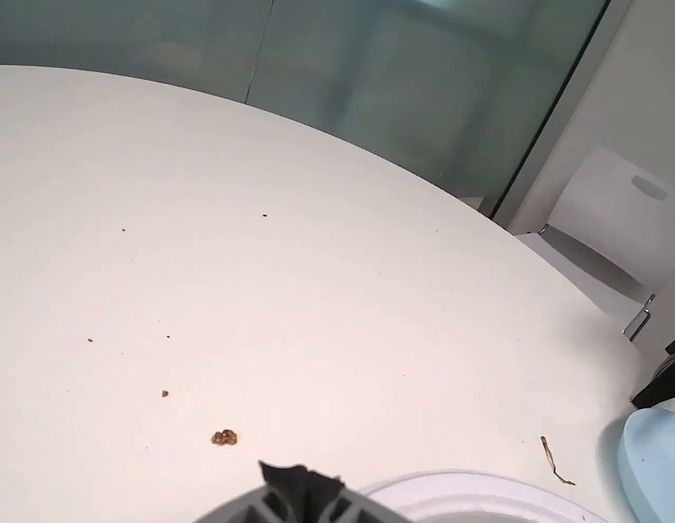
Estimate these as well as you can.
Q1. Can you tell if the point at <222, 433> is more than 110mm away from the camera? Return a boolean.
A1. true

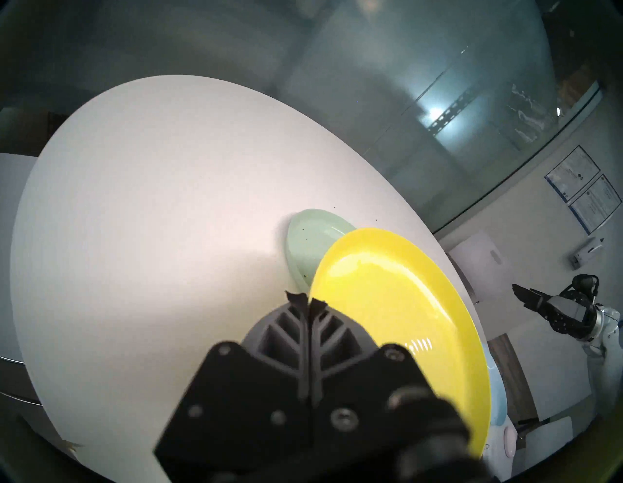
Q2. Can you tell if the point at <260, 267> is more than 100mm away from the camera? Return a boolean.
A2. true

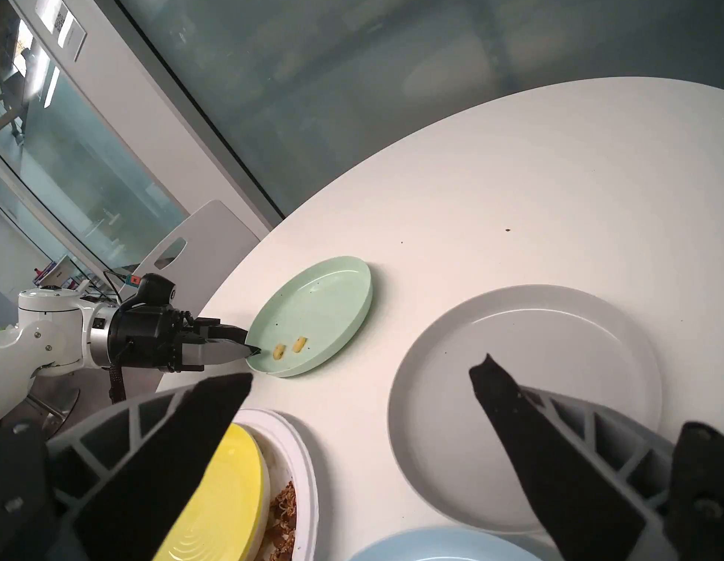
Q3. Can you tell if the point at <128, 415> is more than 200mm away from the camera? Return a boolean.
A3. false

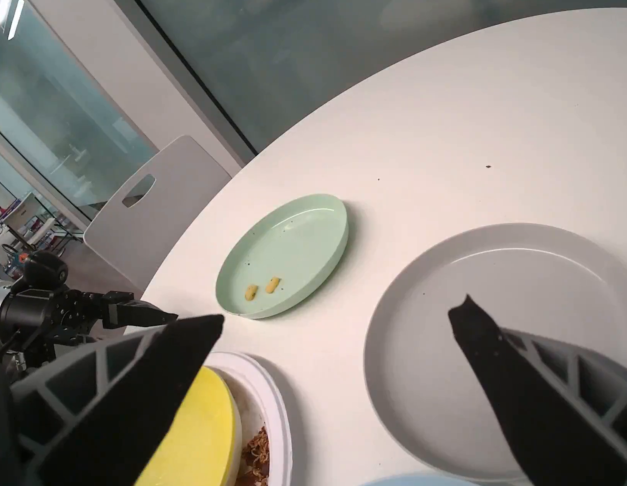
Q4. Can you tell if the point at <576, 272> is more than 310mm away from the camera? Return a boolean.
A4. false

